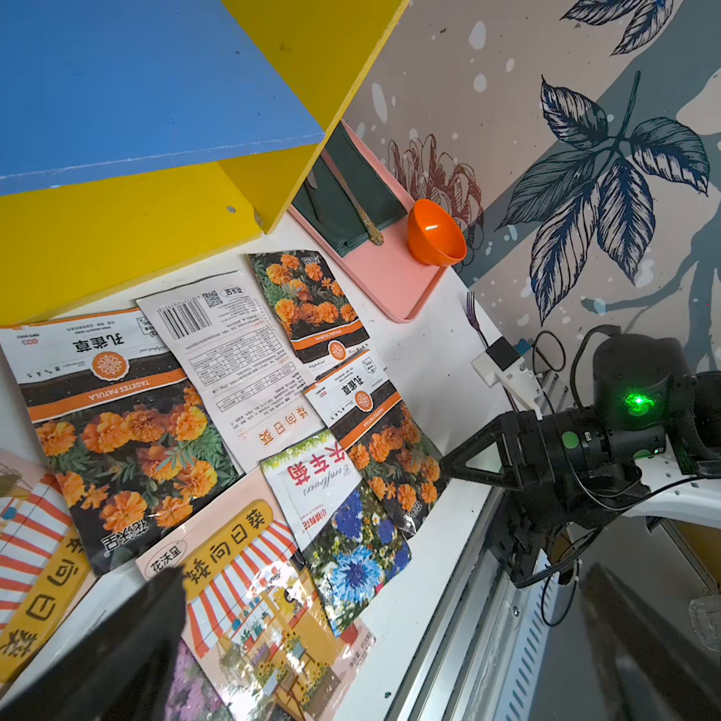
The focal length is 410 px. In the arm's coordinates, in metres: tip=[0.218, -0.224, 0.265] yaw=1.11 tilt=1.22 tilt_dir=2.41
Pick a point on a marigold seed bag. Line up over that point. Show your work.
Marigold seed bag: at (390, 455)
Where the gripper would land: (155, 650)
Error right in the picture ≈ 0.186 m
Error up in the picture ≈ 0.172 m
Picture right, in the arm's axes = (cos(yaw), sin(yaw)) = (cos(1.11), sin(1.11)) = (0.445, 0.896)
Picture up, in the arm's axes = (-sin(yaw), cos(yaw)) = (-0.896, 0.445)
Move = error right * picture right + error up * picture up = 0.186 * (0.445, 0.896) + 0.172 * (-0.896, 0.445) = (-0.071, 0.243) m
Target = tip + move = (0.218, -0.224) + (-0.071, 0.243) = (0.147, 0.019) m
Length of the move = sqrt((-0.071)^2 + 0.243^2) = 0.253 m
Lined up already (within 0.02 m)? 0.253 >= 0.02, so no
